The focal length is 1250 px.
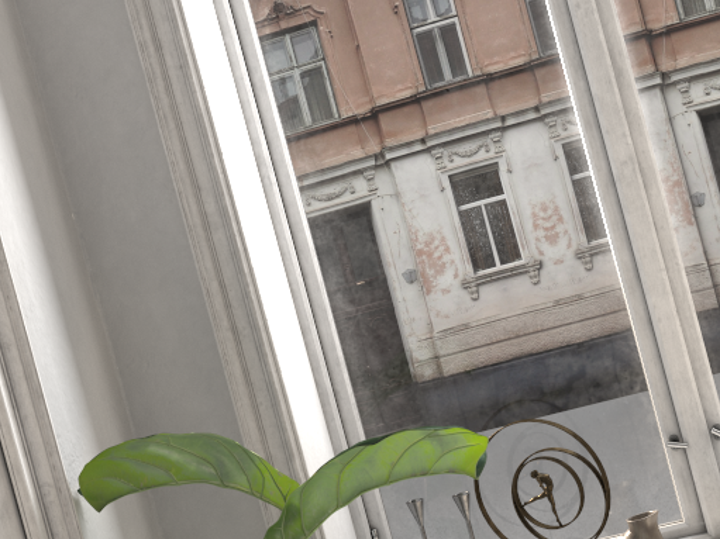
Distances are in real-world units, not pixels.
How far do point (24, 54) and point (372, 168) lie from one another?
36.9 inches

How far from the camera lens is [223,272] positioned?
2.75 metres

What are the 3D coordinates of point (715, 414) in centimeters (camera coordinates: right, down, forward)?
(88, 36, 315)

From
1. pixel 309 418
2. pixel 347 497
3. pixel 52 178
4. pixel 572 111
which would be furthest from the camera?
pixel 572 111

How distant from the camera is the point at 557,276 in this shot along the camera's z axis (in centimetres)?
320

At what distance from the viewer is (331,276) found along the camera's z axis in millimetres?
3245

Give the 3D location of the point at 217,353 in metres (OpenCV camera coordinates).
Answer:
(-0.32, 0.19, 2.76)

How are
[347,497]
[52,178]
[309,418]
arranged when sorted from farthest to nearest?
[309,418] → [52,178] → [347,497]

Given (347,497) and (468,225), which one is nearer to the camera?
(347,497)

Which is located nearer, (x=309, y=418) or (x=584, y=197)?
(x=309, y=418)

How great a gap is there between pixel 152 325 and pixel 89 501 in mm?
621

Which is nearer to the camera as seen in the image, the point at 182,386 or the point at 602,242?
the point at 182,386

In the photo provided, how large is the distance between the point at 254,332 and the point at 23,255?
1.86ft

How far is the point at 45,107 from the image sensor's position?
278 centimetres

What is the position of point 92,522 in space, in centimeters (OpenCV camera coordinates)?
(-52, 49, 237)

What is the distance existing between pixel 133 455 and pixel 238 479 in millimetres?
203

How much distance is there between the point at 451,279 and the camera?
3220 millimetres

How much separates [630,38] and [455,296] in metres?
0.78

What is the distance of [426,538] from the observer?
3.08 m

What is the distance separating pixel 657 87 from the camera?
3171 mm

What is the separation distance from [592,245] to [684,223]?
0.75 feet

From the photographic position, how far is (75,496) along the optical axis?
2.32 metres

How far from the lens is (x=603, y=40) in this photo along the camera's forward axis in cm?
314
